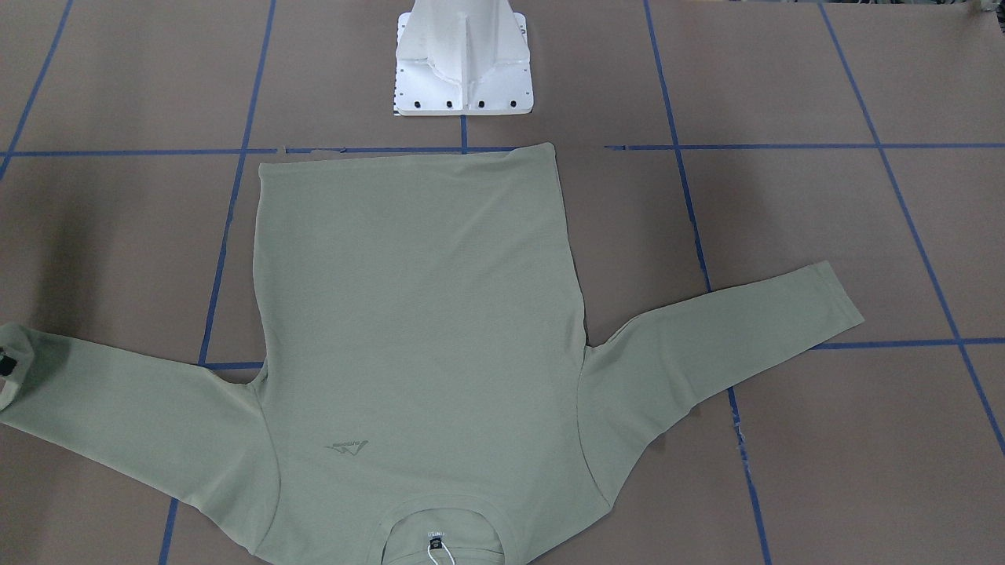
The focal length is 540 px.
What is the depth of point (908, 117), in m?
1.08
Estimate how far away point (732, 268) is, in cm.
92.2
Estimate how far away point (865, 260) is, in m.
0.93
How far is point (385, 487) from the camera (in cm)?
74.9
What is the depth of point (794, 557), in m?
0.73
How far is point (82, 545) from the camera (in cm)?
70.2
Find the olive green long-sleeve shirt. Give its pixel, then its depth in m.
(429, 374), 0.814 m
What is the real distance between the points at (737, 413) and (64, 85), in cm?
131.8
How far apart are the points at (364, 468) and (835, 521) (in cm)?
65.9
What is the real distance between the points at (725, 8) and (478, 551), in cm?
118.8
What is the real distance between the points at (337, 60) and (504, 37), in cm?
33.7
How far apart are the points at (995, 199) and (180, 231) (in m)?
1.46
